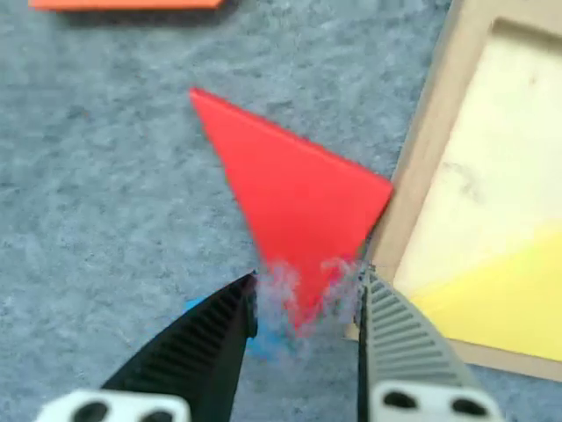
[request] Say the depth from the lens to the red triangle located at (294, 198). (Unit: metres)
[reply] Depth: 0.130 m.
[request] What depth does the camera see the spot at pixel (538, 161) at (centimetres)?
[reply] Maybe 13.0 cm.
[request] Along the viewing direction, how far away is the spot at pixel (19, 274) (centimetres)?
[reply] The camera is 15.3 cm from the spot at pixel (19, 274).
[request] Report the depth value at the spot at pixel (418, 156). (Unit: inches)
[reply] 4.8 in, roughly.
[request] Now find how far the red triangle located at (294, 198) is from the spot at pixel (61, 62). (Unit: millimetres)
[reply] They're about 81 mm apart.
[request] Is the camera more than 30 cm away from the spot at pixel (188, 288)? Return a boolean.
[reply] False
